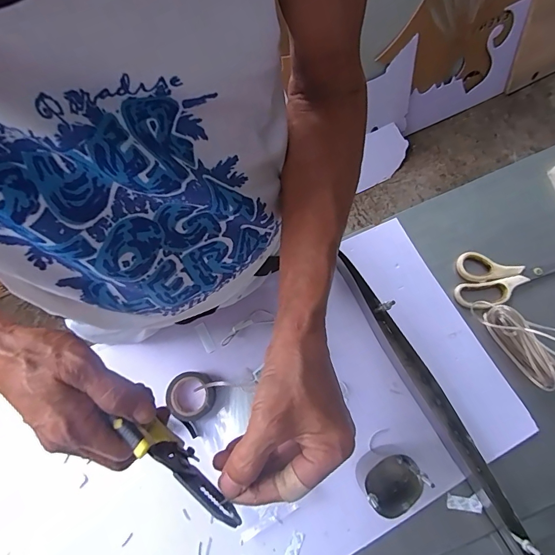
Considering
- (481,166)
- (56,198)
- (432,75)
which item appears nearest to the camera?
(56,198)

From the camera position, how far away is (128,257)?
281 millimetres

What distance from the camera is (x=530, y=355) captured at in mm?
468

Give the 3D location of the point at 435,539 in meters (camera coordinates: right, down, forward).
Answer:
(0.179, 0.295, 0.445)

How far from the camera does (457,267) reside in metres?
0.521

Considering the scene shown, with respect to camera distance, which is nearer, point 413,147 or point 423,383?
point 423,383

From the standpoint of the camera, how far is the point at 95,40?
173 millimetres

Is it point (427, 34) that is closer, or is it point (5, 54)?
point (5, 54)

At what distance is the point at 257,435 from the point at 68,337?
14.9 cm

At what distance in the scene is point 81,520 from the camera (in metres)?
0.455

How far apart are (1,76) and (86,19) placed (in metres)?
0.045

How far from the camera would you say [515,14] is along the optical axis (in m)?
1.287

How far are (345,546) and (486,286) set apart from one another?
1.184 feet

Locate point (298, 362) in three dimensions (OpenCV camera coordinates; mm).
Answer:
(15, 58, 270)

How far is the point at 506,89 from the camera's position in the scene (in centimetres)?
156.1

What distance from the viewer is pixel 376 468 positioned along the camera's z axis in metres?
0.453

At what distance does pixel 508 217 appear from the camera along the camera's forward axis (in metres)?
0.561

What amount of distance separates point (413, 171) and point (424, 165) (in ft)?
0.174

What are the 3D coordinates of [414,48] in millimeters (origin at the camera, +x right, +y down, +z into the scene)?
(434, -727, 1178)

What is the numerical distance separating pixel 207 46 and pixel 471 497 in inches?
20.67

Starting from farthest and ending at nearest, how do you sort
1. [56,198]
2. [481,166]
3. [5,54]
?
1. [481,166]
2. [56,198]
3. [5,54]

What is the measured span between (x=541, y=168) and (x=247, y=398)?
0.580 m
